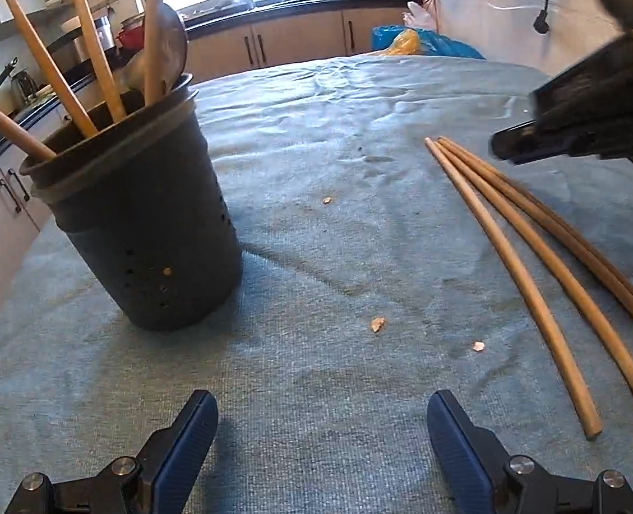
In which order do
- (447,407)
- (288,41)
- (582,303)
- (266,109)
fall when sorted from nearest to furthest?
(447,407) < (582,303) < (266,109) < (288,41)

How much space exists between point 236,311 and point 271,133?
0.667 ft

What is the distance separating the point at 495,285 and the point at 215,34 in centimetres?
149.8

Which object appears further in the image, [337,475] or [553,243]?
[553,243]

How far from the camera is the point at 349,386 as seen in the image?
0.13 metres

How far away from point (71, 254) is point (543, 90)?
319 mm

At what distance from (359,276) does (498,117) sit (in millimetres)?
267

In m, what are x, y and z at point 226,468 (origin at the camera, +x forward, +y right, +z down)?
(0.107, -0.035, 0.078)

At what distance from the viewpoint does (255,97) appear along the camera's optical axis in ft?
1.32

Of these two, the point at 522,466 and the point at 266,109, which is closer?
the point at 522,466

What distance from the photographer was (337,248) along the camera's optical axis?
185 millimetres

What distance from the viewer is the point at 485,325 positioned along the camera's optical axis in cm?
13.9

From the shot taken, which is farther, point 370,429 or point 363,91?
point 363,91

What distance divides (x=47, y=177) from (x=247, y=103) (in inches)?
13.17

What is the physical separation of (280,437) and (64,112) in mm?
1459

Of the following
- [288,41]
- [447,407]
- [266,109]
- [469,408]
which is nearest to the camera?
[447,407]

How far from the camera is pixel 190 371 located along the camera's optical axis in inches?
5.52

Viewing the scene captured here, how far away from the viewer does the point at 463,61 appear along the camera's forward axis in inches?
18.80

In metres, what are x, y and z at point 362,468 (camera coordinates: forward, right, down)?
(0.103, 0.016, 0.073)

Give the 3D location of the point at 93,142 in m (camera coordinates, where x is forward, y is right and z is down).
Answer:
(0.091, -0.072, -0.040)

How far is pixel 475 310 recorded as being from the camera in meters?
0.15

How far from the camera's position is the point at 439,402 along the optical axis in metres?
0.10

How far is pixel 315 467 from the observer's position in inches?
4.15
